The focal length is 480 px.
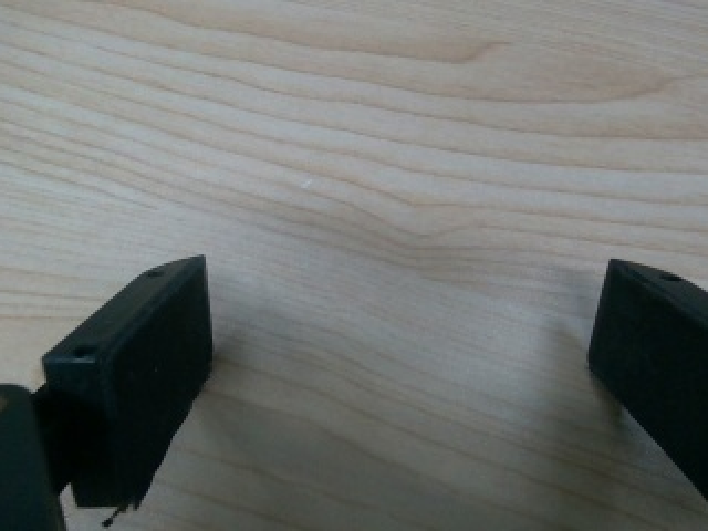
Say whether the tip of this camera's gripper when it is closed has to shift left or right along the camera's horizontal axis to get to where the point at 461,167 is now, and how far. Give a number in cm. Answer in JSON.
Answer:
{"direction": "right", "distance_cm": 1.9}

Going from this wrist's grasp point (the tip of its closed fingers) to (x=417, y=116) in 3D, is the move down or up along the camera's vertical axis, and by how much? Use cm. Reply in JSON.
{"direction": "up", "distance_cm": 4.8}

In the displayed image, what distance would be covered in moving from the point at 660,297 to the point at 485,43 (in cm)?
10.5

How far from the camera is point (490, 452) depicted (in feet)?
0.307

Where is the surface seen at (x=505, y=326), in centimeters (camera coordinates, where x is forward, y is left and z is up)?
(10.5, -3.3, -1.3)

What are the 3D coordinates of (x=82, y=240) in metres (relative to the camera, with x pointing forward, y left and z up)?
(0.116, 0.066, 0.006)

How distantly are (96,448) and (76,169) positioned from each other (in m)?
0.091

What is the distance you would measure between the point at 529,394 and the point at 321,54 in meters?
0.112

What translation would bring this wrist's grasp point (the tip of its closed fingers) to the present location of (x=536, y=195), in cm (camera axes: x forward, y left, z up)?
(0.9, -3.7, 2.4)

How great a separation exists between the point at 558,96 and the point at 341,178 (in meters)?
0.068

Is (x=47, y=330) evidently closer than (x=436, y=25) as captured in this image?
Yes

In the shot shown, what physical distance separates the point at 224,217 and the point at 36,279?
1.79 inches

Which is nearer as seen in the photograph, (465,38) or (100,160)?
(100,160)

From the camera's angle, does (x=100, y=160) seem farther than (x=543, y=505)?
Yes

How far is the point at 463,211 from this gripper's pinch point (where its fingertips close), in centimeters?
2.8

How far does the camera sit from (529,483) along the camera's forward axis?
91 mm

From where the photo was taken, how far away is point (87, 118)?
13.5 cm

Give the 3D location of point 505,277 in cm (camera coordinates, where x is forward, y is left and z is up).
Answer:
(11.1, -3.5, -0.3)

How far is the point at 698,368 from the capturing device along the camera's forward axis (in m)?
0.066

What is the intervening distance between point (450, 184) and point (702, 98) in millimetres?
81

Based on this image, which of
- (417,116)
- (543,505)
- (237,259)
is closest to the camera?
(543,505)

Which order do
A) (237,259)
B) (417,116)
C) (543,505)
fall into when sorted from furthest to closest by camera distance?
(417,116), (237,259), (543,505)

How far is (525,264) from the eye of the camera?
11.2 cm

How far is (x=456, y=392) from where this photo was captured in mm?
99

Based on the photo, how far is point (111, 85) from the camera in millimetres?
141

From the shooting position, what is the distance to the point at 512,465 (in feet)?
0.303

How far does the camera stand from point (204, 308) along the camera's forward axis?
0.085m
